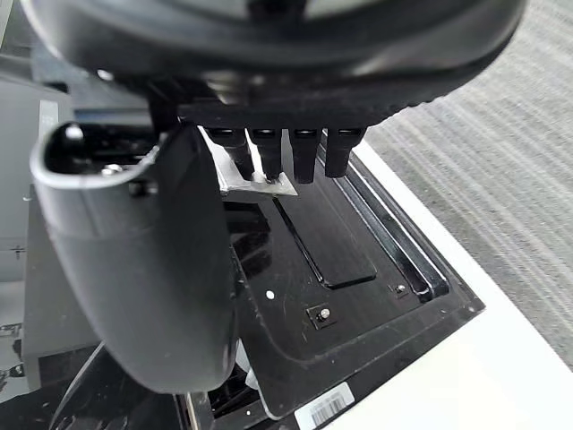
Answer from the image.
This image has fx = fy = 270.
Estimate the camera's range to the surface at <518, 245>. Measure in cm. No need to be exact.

51 cm or so.

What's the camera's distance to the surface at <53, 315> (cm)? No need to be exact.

Looks like 17 cm.

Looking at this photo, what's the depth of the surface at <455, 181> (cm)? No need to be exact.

Somewhere near 60 cm.

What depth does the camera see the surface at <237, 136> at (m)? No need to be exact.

Maybe 0.11 m.

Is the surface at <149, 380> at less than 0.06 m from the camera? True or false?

False

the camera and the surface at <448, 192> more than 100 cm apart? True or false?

False

